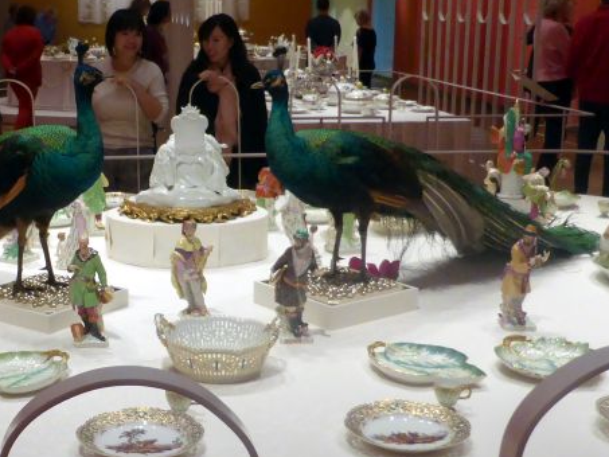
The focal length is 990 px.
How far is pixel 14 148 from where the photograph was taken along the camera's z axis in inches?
98.1

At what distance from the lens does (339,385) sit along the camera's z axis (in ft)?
7.14

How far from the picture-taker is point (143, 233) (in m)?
3.17

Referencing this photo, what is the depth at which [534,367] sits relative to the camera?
225 centimetres

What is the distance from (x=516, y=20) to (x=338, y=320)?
659 centimetres

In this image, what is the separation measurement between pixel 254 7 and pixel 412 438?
1001 centimetres

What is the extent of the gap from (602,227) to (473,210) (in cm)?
100

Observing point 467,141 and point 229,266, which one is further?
point 467,141

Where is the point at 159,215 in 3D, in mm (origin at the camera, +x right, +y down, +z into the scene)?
(-473, -42, 3193)

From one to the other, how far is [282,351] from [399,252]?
96 cm

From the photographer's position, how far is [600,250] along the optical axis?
315cm

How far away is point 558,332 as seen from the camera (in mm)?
2589

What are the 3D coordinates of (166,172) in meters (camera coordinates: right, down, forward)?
(-0.47, -0.19, 3.31)

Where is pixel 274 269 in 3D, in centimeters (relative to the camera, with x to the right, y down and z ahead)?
(-8, 10, 251)

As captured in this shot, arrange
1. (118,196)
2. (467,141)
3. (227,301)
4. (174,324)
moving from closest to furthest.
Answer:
(174,324)
(227,301)
(118,196)
(467,141)

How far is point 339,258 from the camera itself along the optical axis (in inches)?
127

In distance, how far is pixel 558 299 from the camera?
288 cm

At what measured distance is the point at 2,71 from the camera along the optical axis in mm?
7573

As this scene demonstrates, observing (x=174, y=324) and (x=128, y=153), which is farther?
(x=128, y=153)

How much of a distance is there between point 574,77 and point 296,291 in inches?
164

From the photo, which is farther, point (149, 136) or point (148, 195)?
point (149, 136)

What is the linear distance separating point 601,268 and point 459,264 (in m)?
0.42

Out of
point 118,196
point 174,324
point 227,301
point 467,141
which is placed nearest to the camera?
point 174,324
